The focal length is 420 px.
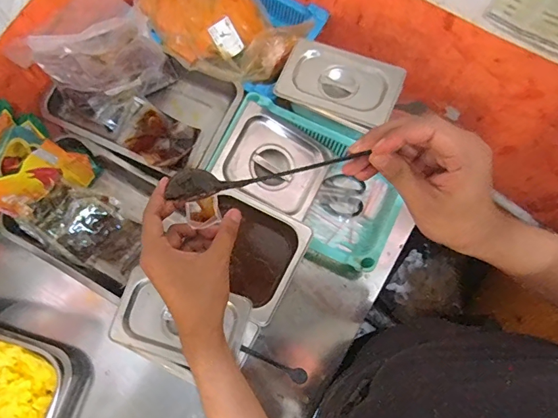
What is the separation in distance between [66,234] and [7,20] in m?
0.314

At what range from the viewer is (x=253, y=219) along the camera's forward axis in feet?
1.980

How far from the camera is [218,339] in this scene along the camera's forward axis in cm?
37.7

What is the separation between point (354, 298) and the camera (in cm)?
67.1

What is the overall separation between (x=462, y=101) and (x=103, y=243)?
67.0 cm

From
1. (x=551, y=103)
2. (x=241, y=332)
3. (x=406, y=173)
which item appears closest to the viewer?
(x=406, y=173)

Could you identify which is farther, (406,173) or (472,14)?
(472,14)

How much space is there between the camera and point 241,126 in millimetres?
686

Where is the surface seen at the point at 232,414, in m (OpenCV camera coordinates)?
(-0.042, 0.186, 0.353)

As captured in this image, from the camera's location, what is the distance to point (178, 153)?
71.7 centimetres

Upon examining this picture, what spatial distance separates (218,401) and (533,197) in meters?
0.810

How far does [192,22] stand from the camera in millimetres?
722

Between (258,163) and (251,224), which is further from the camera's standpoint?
(258,163)

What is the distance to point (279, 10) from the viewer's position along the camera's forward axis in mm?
807

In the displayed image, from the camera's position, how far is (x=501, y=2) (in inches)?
24.07

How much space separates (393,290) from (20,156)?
986 millimetres

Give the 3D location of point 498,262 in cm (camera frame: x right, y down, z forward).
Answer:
(19.0, 4.9, 37.1)

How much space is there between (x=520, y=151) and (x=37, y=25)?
846 millimetres

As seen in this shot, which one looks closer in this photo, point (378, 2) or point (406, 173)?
point (406, 173)

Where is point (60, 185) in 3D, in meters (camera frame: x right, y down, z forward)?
(-0.348, -0.035, 0.648)

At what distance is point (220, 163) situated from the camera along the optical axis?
0.670 meters

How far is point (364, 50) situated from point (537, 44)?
0.273 meters

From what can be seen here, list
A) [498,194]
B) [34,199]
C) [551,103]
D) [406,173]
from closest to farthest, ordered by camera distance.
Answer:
[406,173] < [34,199] < [551,103] < [498,194]
